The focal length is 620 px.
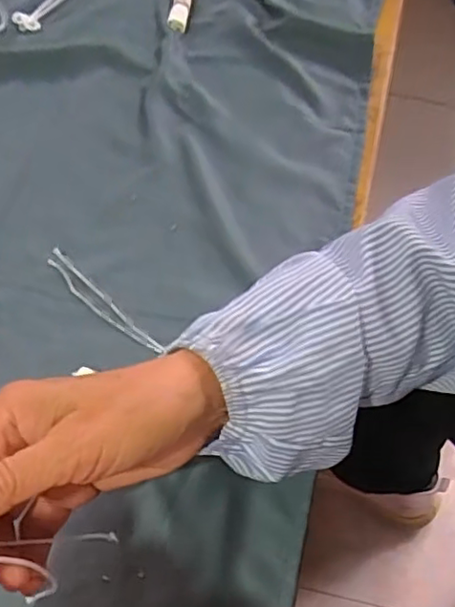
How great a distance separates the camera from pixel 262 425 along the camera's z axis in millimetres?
297

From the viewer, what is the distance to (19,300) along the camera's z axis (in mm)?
467

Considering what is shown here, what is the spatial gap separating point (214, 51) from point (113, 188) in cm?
17.9

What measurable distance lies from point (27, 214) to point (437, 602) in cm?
68.9

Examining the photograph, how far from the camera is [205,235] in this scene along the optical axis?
19.42 inches

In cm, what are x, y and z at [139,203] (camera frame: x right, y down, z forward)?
(-6.6, -7.0, 51.3)

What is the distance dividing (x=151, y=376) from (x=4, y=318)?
0.694 ft

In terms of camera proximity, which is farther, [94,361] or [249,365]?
[94,361]

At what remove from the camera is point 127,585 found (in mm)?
333

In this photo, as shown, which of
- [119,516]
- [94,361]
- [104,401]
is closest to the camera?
[104,401]

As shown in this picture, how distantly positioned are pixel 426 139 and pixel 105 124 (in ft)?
3.22

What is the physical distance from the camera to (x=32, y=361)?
436mm

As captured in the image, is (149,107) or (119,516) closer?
(119,516)

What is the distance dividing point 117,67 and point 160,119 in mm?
81

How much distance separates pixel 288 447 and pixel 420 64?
130.2cm

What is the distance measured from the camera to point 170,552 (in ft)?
1.14

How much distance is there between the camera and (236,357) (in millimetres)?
294

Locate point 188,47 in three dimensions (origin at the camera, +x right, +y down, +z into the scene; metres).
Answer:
(-0.031, -0.218, 0.624)

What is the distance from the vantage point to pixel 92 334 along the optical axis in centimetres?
44.2

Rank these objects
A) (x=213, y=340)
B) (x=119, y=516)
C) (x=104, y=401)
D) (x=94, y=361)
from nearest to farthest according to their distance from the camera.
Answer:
(x=104, y=401)
(x=213, y=340)
(x=119, y=516)
(x=94, y=361)

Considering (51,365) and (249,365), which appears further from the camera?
(51,365)

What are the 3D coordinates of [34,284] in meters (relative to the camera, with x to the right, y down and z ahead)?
(-0.138, -0.008, 0.473)

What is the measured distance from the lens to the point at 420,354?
34.4 cm
